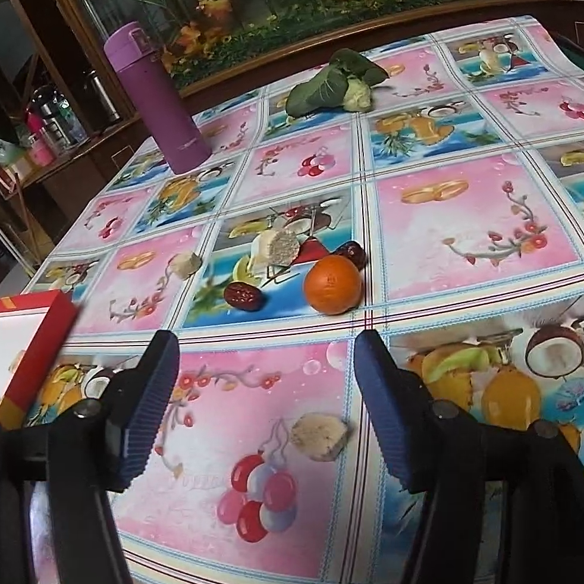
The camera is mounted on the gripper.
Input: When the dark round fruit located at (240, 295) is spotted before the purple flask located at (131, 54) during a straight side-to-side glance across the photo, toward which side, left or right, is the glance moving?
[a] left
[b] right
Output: [a] left
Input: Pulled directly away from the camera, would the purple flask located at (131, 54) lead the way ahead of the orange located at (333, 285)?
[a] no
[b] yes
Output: [b] yes
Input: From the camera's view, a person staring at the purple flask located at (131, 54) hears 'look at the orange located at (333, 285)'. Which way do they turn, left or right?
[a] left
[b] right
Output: [b] right
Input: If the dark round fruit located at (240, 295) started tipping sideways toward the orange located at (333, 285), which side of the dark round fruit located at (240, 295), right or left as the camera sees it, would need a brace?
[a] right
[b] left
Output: [a] right
